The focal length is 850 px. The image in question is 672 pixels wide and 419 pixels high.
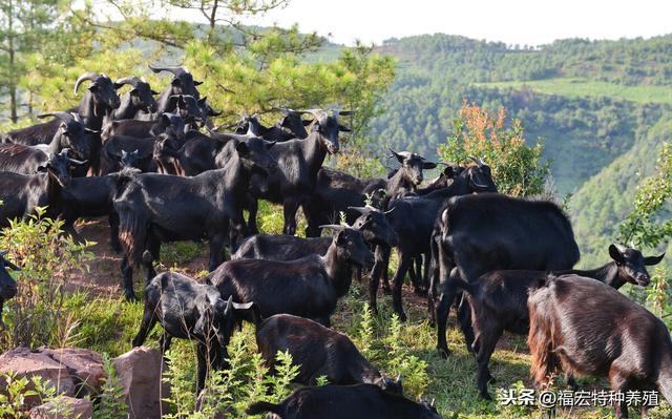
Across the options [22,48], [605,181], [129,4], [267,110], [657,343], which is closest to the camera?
[657,343]

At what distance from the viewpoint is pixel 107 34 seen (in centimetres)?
1919

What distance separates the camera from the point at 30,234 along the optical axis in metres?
7.33

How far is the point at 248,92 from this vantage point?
15.3 meters

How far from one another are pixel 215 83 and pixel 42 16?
15026 mm

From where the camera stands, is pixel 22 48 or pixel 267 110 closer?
pixel 267 110

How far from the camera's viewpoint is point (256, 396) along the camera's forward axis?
19.5 feet

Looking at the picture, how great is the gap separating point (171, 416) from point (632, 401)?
3.63 meters

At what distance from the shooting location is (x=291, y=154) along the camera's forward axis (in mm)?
10766

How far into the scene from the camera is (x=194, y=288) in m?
7.21

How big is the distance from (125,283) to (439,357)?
344cm

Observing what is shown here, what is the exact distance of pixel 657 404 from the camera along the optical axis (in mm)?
6918

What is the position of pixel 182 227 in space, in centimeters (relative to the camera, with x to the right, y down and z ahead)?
(-166, 19, 917)

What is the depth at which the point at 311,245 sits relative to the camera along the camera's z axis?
29.0ft

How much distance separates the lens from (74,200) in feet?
32.0

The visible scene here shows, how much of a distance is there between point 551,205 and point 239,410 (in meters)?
4.89

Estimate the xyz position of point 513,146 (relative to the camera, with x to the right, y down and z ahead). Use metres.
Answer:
(3.01, -1.07, 14.37)

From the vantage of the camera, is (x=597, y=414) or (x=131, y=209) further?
(x=131, y=209)

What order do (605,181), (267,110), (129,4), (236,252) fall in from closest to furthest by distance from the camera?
(236,252)
(267,110)
(129,4)
(605,181)

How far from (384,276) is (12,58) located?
71.1 feet

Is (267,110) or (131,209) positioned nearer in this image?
(131,209)

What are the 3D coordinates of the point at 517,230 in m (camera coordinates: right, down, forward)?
(1.91, 0.22, 8.95)

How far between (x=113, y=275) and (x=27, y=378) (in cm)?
399
